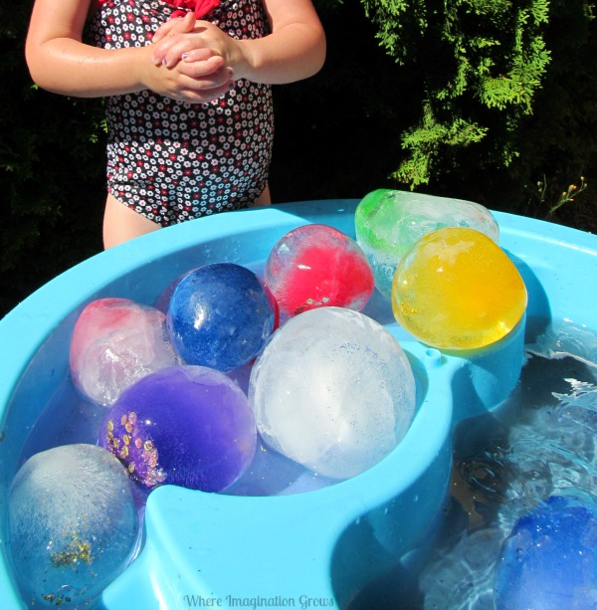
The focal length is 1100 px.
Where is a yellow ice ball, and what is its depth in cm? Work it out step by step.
Position in the image: (458, 290)
Edge pixels: (394, 279), (525, 303)
Size in pixels = sqrt((525 - 394)^2 + (303 - 279)^2) = 133 px
Real size: about 11.0 cm
Distance from the camera = focal length * real size / size in pixels = 1100 * 11.0 / 133 = 91.0 cm
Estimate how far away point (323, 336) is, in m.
0.851
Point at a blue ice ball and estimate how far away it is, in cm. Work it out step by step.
Position in the image: (70, 525)
Edge pixels: (56, 605), (84, 444)
Size in pixels = sqrt((84 - 56)^2 + (605 - 444)^2) = 163 px
Real size: about 11.4 cm
Distance from the camera = focal length * real size / size in pixels = 1100 * 11.4 / 163 = 76.9 cm
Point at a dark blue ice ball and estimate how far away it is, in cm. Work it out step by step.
Position in the image: (220, 316)
Edge pixels: (178, 353), (260, 281)
Size in pixels = sqrt((260 - 178)^2 + (353 - 281)^2) = 109 px
Real size: about 8.9 cm
Distance from the camera = focal length * real size / size in pixels = 1100 * 8.9 / 109 = 89.8 cm
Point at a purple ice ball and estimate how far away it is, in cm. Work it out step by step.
Position in the image: (182, 429)
Edge pixels: (102, 425), (256, 433)
Size in pixels = sqrt((256 - 102)^2 + (433 - 425)^2) = 154 px
Real size: about 11.4 cm
Distance from the camera = focal length * real size / size in pixels = 1100 * 11.4 / 154 = 81.4 cm
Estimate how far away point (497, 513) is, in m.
0.875
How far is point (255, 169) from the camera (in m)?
1.081
